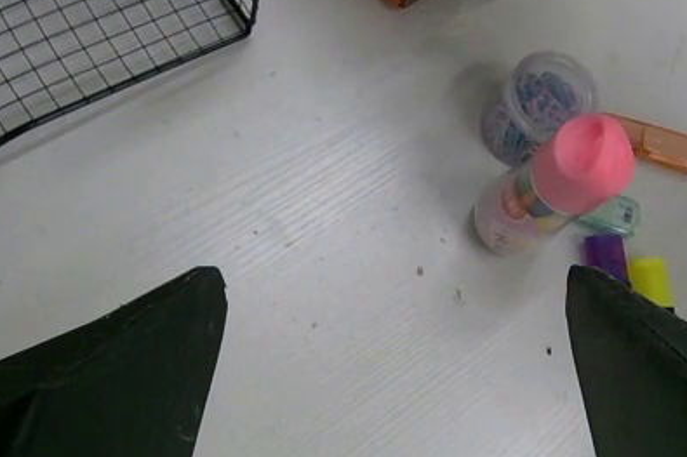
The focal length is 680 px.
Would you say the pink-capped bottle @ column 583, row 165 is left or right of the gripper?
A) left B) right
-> B
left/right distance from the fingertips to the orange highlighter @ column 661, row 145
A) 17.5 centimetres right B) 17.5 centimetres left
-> A
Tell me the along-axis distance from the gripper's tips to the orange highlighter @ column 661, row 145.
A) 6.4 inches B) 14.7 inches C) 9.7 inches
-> C
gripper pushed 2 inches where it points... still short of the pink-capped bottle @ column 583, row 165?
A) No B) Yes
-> B
